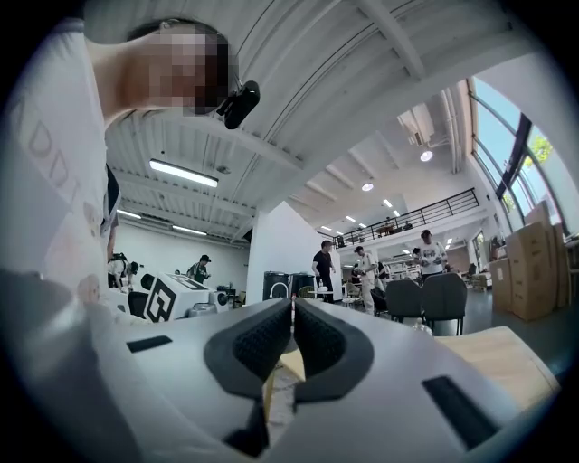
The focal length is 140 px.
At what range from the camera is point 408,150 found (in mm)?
4222

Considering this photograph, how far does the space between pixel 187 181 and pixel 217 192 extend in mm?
698

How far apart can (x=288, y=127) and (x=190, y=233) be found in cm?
508.1

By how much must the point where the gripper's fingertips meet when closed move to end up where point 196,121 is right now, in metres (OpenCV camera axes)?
(-1.140, -1.382, 1.075)

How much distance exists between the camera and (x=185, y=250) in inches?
168.31

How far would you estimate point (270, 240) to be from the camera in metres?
3.476

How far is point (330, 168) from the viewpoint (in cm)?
604.7

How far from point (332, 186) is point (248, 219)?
5.391 m

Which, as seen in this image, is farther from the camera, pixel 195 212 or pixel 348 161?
pixel 348 161

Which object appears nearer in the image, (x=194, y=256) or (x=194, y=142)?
(x=194, y=142)

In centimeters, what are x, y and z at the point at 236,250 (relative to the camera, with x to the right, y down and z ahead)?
(-223.1, 76.1, 527.5)

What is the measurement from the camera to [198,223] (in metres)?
4.169

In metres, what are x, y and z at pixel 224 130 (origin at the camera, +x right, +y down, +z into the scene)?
(-0.831, -1.255, 1.370)

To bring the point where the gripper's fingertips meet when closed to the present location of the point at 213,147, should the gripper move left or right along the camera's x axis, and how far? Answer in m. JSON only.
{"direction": "left", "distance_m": 1.204}

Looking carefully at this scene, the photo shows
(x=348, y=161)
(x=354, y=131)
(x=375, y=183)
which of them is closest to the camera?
(x=354, y=131)

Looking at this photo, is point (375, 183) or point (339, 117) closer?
point (339, 117)

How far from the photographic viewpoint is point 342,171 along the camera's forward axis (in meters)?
6.168

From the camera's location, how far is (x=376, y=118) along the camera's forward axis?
42.73 inches

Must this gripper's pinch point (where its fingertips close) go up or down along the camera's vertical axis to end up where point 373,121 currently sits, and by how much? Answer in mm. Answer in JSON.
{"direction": "up", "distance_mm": 1272}

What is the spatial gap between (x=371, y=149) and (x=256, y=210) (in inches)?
209.92

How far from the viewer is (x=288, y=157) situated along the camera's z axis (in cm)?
186.3

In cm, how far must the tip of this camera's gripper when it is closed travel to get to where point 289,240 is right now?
396.2

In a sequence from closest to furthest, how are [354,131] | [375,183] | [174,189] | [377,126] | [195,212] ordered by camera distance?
[377,126]
[354,131]
[174,189]
[195,212]
[375,183]

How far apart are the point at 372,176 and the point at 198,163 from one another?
24.344 ft

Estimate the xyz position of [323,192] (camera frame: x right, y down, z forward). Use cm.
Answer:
(179.5, -221.3, 742.2)

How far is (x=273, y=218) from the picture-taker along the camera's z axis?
3.748 metres

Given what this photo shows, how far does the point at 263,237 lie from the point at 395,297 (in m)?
2.717
